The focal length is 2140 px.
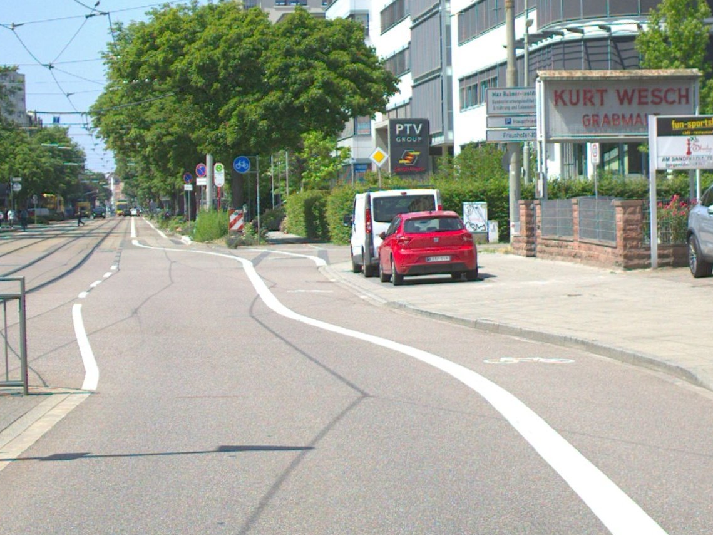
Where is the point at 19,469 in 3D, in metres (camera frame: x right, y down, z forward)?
(-1.93, 1.15, 12.31)

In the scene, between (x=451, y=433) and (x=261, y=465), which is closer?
(x=261, y=465)

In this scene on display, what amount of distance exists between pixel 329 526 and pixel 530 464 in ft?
9.01

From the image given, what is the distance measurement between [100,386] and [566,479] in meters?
7.06

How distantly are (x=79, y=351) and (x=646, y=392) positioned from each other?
7463mm

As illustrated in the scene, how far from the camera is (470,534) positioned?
990 centimetres

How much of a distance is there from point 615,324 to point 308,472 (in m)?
14.2

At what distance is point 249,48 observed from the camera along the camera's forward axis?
7988 centimetres

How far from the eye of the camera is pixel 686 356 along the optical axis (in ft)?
66.7

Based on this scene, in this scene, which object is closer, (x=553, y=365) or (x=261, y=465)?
(x=261, y=465)

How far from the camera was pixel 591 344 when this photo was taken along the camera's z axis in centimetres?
2351

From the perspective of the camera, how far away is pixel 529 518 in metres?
10.3

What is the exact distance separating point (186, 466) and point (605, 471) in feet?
7.90

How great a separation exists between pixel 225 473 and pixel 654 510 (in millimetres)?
2713

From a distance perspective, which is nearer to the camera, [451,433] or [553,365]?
[451,433]

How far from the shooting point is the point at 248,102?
261 feet

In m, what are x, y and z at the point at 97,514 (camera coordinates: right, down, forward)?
(-1.26, 1.20, 10.52)

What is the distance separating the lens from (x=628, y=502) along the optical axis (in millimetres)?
10855

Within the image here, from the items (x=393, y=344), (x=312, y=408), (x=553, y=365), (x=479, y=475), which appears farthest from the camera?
(x=393, y=344)

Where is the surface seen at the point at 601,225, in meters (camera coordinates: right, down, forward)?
(5.23, -0.90, 45.87)

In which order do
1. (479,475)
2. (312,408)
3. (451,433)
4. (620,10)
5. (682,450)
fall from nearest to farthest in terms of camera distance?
(479,475)
(682,450)
(451,433)
(312,408)
(620,10)

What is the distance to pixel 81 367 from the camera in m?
20.7

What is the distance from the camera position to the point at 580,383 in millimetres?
18402
